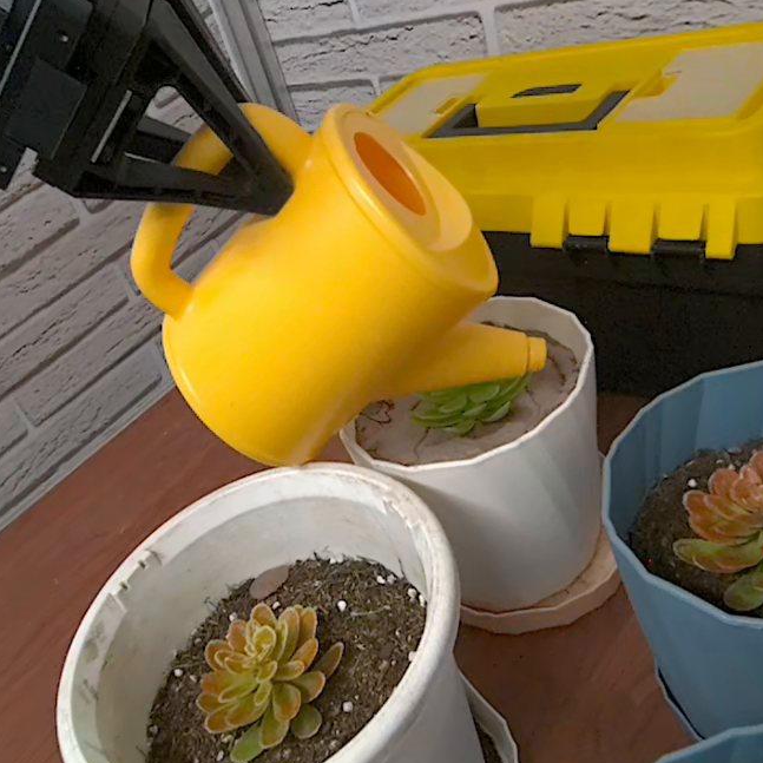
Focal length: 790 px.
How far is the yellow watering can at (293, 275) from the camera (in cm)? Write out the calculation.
Actual size: about 14.0 cm
Edges: (162, 327), (467, 207)
Size in pixels = sqrt((467 - 162)^2 + (327 - 207)^2) = 328 px
Distance = focal length * actual size / size in pixels = 790 * 14.0 / 328 = 33.7 cm
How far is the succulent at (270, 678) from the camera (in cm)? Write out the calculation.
Actual size: about 5.6 cm
Edges: (207, 727), (317, 643)
Size in pixels = sqrt((317 - 207)^2 + (727 - 643)^2) = 138 px
Distance = focal length * actual size / size in pixels = 790 * 5.6 / 138 = 32.1 cm
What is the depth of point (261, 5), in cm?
81.3
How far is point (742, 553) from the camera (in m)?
0.307
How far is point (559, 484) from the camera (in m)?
0.388
